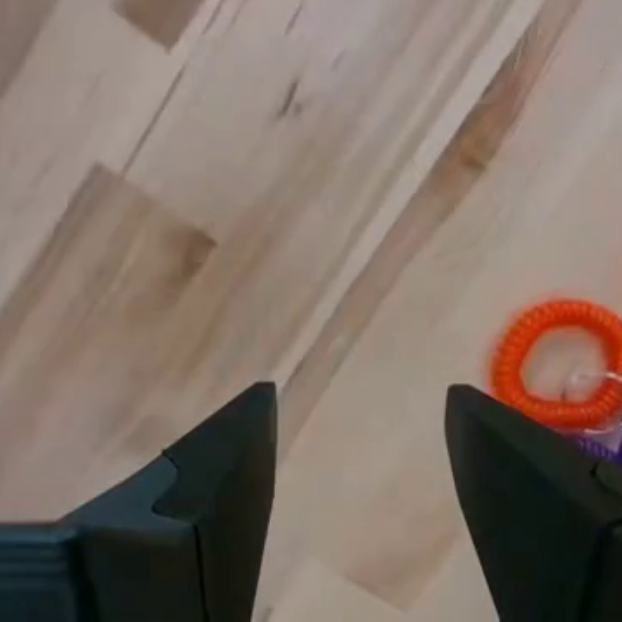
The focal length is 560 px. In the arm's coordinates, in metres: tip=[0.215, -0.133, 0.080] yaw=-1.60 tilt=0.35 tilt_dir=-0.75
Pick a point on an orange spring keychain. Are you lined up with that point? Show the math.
Orange spring keychain: at (560, 413)
Where the gripper would land: (292, 350)
Gap right in the image ~ 0.099 m
Gap up in the image ~ -0.025 m
Image right, in the arm's axes = (cos(yaw), sin(yaw)) = (cos(-1.60), sin(-1.60)) = (-0.029, -1.000)
Image up, in the arm's axes = (-sin(yaw), cos(yaw)) = (1.000, -0.029)
Move = gap right * image right + gap up * image up = 0.099 * (-0.029, -1.000) + (-0.025) * (1.000, -0.029) = (-0.028, -0.098) m
New position = tip + move = (0.215, -0.133) + (-0.028, -0.098) = (0.187, -0.231) m
Distance to move = sqrt((-0.028)**2 + (-0.098)**2) = 0.102 m
Lined up (within 0.02 m)? 0.102 >= 0.02, so no
